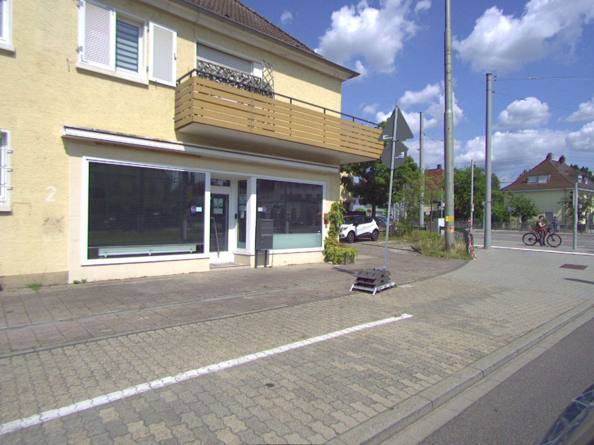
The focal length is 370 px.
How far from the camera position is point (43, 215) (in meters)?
7.13

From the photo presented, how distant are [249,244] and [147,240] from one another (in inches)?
114

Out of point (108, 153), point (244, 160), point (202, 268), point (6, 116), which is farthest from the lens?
point (244, 160)

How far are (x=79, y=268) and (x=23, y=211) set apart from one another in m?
1.48

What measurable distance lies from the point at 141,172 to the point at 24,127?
2.30 m

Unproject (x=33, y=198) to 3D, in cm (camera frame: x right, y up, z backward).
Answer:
(-510, 45, -702)

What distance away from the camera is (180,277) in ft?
27.9

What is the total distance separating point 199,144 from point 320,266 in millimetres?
4884

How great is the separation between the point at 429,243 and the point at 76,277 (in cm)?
1437

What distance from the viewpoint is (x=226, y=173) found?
33.2ft

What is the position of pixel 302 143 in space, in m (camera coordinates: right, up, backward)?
(0.14, 2.17, -10.53)

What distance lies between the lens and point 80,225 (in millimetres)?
7540

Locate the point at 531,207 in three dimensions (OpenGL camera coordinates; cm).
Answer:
(3373, 210, -5379)

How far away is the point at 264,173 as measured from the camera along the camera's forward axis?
1069 centimetres

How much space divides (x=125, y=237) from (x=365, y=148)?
7708mm

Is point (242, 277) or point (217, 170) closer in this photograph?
point (242, 277)

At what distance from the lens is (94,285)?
732cm

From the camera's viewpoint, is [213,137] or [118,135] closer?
[118,135]

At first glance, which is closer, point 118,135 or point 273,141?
point 118,135

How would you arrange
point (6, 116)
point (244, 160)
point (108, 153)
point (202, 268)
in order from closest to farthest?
point (6, 116)
point (108, 153)
point (202, 268)
point (244, 160)

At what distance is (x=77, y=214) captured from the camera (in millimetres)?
7505

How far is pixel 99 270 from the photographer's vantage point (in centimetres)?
782

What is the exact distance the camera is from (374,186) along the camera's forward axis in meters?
27.3
